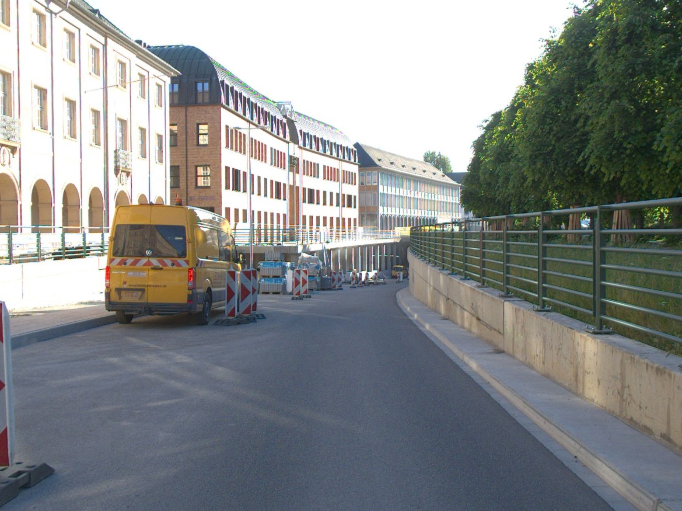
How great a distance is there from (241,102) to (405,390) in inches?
2661

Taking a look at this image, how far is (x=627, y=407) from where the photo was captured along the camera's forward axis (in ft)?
20.2

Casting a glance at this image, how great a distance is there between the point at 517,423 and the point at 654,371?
1.43 meters

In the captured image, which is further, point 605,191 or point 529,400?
point 605,191

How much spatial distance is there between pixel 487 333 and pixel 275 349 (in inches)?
143

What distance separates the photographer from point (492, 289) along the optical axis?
12192 millimetres

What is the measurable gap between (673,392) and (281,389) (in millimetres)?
4247

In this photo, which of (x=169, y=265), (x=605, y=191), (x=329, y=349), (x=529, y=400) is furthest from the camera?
(x=605, y=191)

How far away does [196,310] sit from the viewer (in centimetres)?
1520

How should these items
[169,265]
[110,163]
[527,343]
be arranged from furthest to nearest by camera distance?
[110,163], [169,265], [527,343]

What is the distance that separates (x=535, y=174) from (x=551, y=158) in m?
1.31

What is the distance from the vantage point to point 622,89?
20027 millimetres

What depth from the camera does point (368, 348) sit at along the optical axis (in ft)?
38.6

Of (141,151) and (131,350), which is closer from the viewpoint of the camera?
(131,350)

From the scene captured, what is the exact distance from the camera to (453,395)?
308 inches

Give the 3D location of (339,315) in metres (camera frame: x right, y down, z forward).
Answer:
(-0.05, 1.52, 18.71)

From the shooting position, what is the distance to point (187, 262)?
14.7 meters

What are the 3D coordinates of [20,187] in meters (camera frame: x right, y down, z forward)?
(-15.14, -3.07, 33.09)

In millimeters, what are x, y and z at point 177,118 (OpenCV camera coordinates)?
(-15432, -12340, 66468)

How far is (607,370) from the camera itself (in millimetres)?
6619

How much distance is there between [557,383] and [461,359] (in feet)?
9.42

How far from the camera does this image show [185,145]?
218ft

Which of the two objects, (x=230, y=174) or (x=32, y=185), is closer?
(x=32, y=185)
